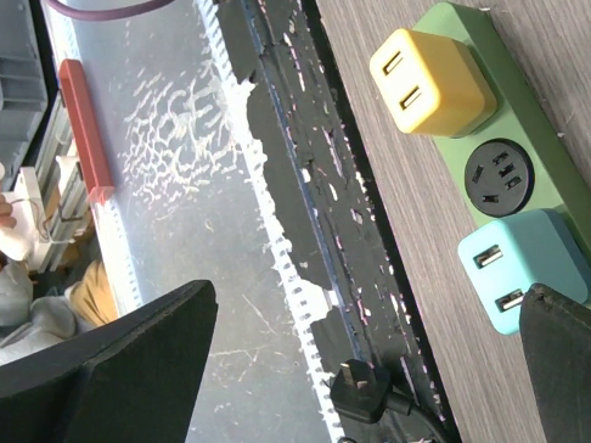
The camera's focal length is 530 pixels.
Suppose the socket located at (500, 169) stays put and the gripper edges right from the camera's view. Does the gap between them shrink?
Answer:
Yes.
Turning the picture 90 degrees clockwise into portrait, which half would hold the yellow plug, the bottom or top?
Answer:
Bottom.
